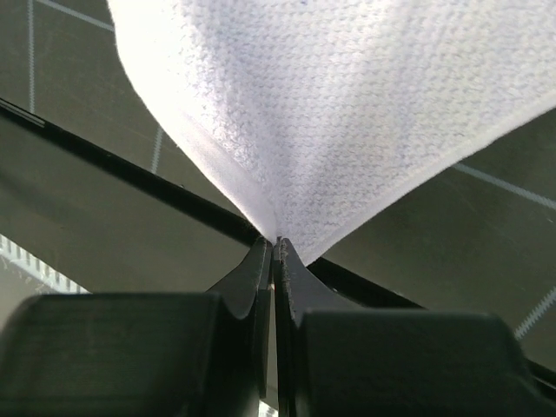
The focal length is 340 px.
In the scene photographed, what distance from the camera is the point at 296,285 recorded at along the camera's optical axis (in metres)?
0.092

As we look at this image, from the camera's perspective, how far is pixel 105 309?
0.033 meters

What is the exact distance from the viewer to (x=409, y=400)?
0.029 meters

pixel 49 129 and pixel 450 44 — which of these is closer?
pixel 450 44

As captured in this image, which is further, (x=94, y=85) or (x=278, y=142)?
(x=94, y=85)

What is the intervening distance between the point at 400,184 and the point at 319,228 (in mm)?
40

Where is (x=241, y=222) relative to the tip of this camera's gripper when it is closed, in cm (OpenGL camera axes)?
(-1.9, 0.9, -4.8)

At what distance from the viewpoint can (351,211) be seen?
5.95 inches

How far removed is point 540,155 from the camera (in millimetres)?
132

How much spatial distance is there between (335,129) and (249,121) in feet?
0.123

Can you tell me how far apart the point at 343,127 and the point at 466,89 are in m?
0.049

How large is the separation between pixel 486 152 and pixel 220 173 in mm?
112

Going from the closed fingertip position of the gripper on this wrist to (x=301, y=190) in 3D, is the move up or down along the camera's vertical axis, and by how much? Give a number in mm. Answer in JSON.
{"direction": "up", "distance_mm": 26}

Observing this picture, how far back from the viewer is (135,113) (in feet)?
0.651

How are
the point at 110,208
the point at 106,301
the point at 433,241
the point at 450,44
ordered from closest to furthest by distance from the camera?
1. the point at 106,301
2. the point at 450,44
3. the point at 433,241
4. the point at 110,208

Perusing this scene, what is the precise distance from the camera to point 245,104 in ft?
0.485

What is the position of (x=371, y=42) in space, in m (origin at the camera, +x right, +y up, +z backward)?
(0.037, 0.067, -0.137)

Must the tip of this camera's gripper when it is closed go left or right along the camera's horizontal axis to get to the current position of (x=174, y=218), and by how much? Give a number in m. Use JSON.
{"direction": "left", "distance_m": 0.062}

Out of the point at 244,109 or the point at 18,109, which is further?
the point at 18,109

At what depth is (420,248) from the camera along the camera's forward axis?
0.162 meters

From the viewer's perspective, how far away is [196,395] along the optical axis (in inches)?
1.18

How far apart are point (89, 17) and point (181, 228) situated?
130 millimetres

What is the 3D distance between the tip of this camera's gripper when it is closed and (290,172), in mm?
35

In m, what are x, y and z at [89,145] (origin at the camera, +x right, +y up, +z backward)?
(-0.123, 0.041, -0.219)

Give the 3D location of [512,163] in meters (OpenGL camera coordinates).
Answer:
(0.095, 0.018, -0.137)

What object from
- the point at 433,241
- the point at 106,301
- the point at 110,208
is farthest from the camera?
the point at 110,208

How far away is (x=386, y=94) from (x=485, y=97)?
0.122ft
